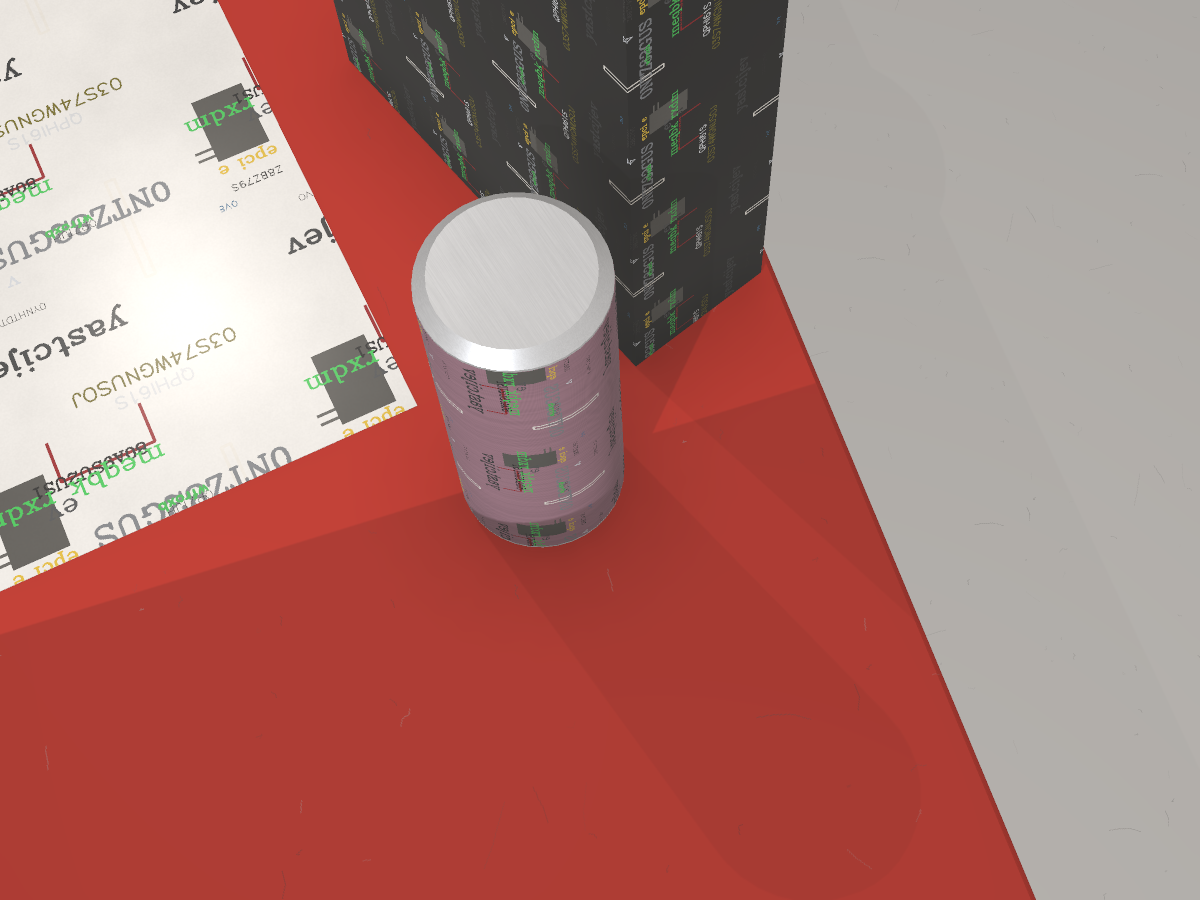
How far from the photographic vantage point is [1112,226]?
160.6 centimetres

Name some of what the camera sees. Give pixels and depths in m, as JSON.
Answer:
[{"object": "can", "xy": [525, 363], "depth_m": 0.457}]

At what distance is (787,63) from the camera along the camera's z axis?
1.69 m

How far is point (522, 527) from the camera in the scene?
1.832 feet

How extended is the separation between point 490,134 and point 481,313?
131mm

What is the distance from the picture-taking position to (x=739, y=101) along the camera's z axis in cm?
50.6

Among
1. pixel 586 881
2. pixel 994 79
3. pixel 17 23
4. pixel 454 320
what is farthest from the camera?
pixel 994 79

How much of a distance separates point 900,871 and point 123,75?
1.280ft

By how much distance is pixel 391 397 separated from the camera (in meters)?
0.60

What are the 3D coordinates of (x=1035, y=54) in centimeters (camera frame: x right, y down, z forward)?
(40.6, -36.9, 168.3)

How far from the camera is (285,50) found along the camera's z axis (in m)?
0.66

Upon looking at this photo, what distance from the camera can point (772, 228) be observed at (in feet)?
5.30

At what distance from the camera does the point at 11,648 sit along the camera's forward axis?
56.9 centimetres

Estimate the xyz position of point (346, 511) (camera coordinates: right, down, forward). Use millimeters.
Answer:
(-82, 20, 585)

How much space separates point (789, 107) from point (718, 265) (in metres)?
1.12

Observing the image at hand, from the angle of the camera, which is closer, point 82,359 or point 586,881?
point 586,881

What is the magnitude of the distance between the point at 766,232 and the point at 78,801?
45.28 inches

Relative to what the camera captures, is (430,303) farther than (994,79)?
No
